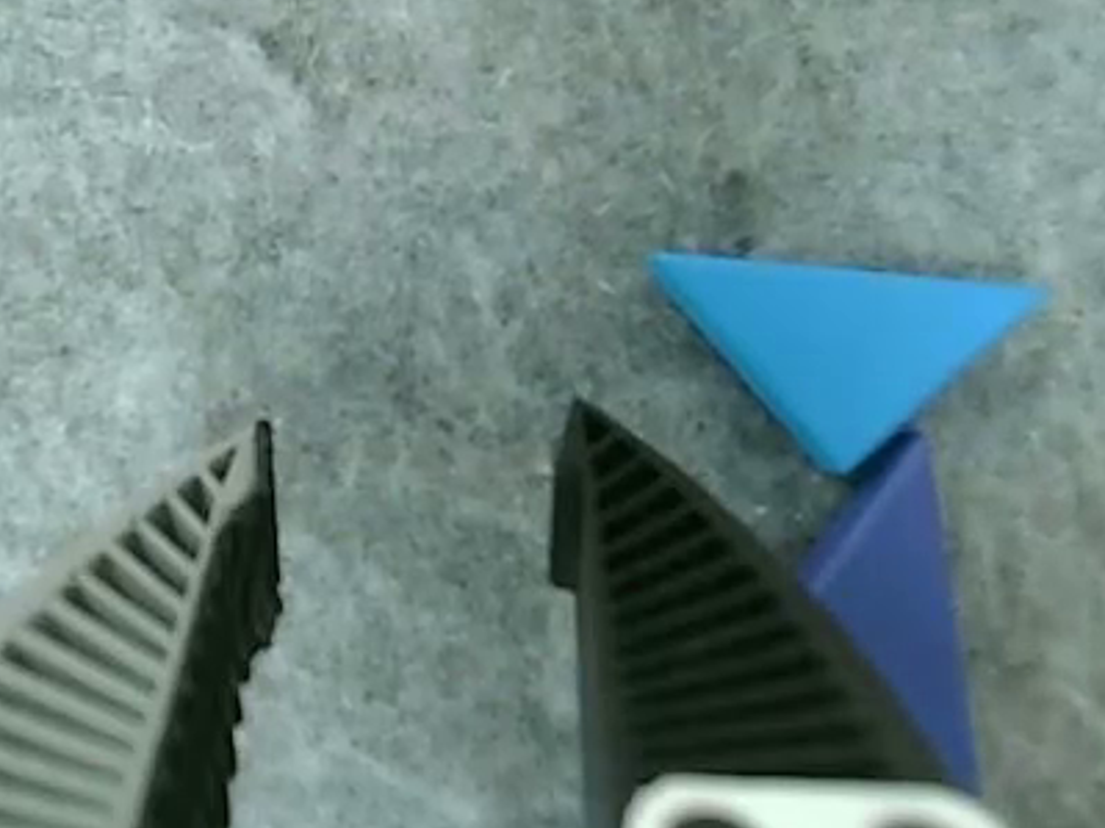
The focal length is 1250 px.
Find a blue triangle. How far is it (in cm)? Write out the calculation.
Location: (843, 350)
Opposite edges: (833, 468), (850, 270)
Apparent size = √((850 − 833)² + (468 − 270)²) = 199 px
Physical size ≈ 2.4 cm
Distance = focal length × physical size / apparent size = 1250 × 2.4 / 199 = 15.1 cm
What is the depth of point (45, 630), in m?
0.096
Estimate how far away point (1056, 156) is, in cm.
16.4
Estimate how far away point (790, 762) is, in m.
0.083
